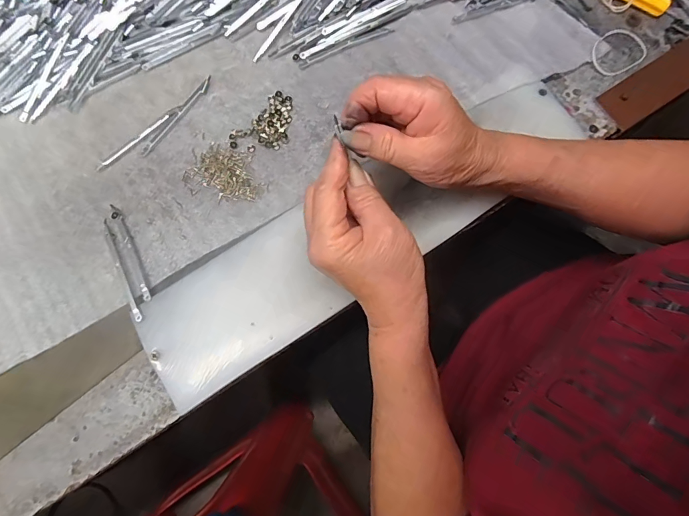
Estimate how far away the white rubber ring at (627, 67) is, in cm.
37.0
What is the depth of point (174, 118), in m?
0.369
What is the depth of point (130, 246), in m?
0.339
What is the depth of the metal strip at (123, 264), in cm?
33.7
